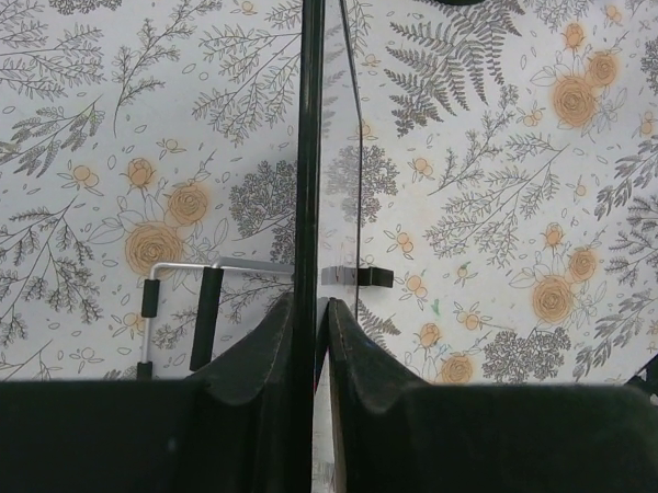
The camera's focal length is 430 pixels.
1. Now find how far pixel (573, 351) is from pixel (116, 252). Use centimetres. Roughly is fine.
~38 centimeters
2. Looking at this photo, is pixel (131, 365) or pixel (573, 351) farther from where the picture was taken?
Pixel (573, 351)
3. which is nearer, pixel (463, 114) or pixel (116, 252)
Pixel (116, 252)
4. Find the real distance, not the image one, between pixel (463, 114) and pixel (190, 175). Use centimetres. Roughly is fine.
~22 centimeters
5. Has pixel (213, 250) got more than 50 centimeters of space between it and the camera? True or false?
False
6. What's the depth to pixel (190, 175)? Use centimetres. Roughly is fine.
~31 centimeters
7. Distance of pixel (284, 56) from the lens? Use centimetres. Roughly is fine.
~32 centimeters
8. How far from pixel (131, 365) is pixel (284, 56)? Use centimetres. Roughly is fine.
~25 centimeters
